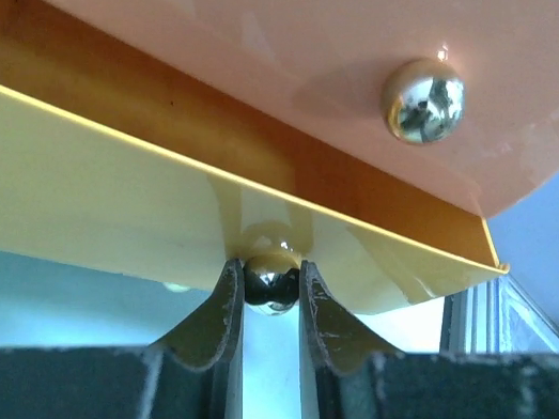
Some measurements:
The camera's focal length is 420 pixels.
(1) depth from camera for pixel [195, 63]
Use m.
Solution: 0.106
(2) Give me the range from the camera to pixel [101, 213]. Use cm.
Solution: 11.6
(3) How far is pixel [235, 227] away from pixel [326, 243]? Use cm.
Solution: 3.2
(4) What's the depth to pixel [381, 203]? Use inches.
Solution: 9.7
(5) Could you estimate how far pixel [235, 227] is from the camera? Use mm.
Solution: 126
